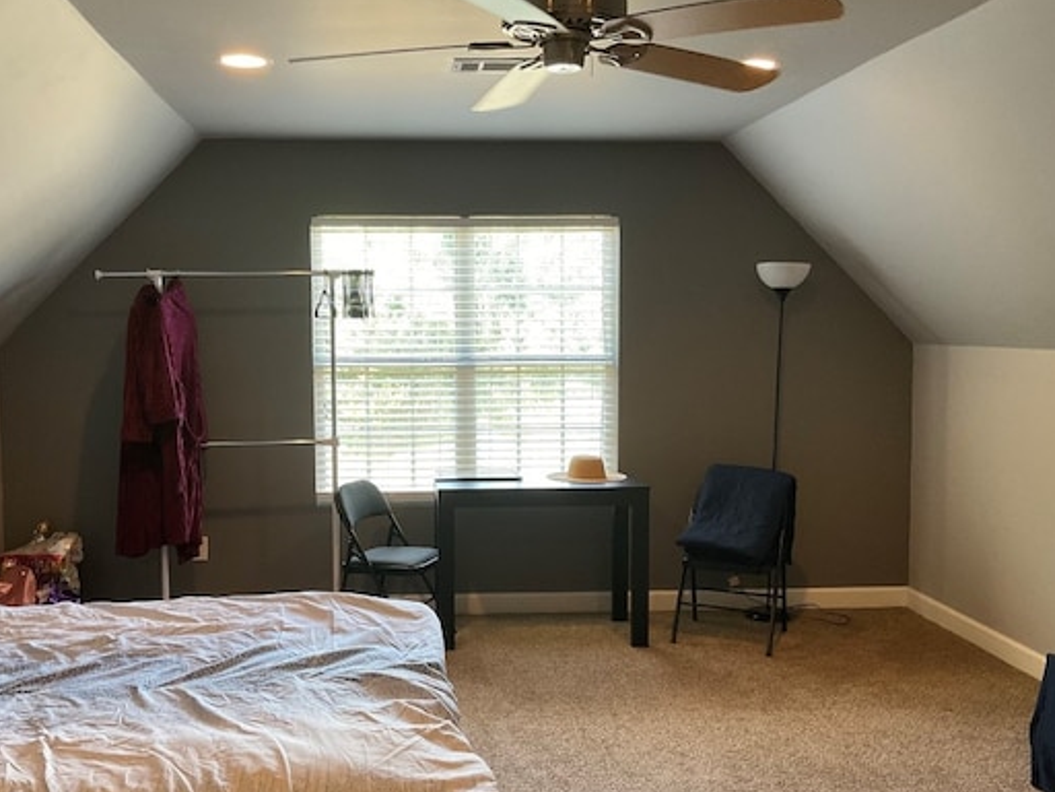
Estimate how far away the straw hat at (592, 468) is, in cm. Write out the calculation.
Opposite edges: (547, 476), (627, 476)
True size ≈ 37.1 cm
Size in pixels = 627 − 547 = 80 px
Focal length ≈ 1040 px
Distance = focal length × true size ÷ size in pixels = 1040 × 37.1 ÷ 80 = 482.3 cm
